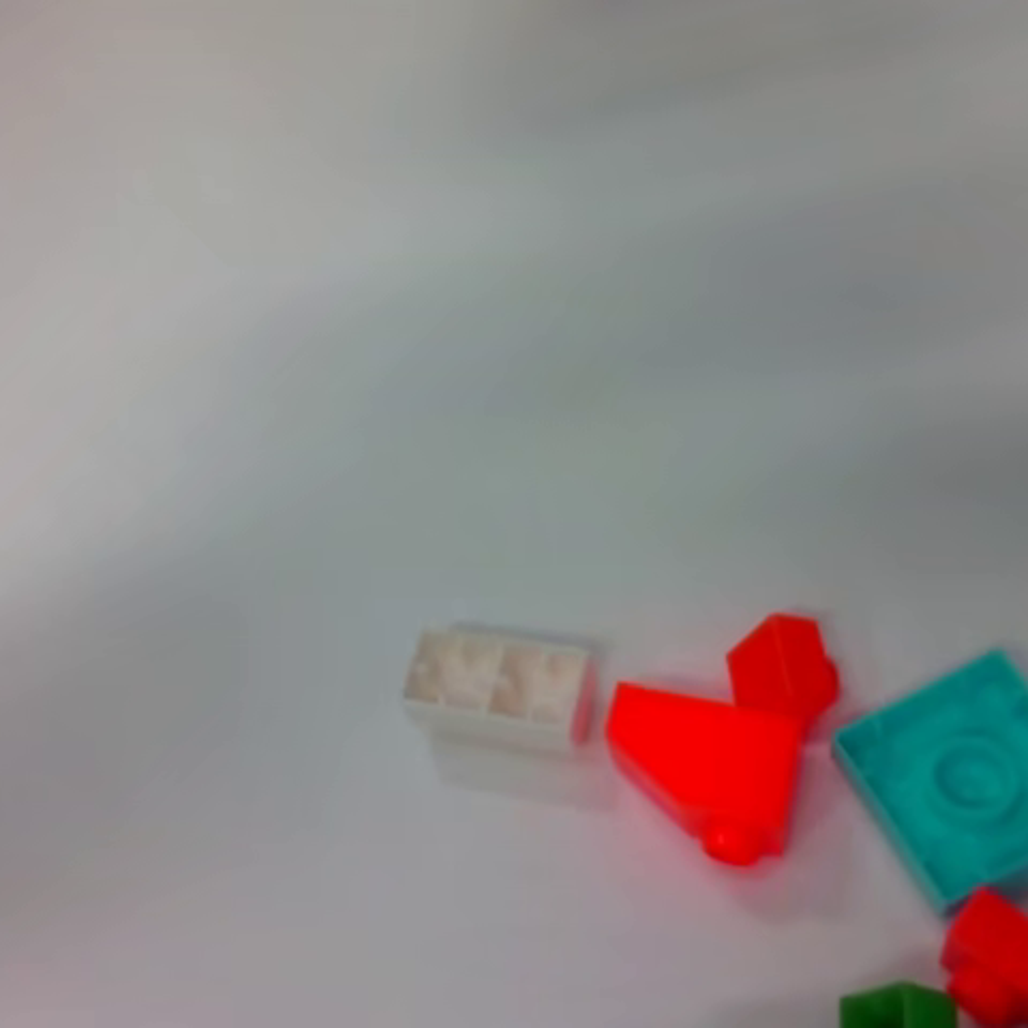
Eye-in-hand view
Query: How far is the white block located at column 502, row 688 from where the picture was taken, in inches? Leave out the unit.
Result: 8.8
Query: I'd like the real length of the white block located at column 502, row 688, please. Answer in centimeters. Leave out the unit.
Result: 3.3
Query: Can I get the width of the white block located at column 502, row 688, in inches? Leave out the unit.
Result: 0.8
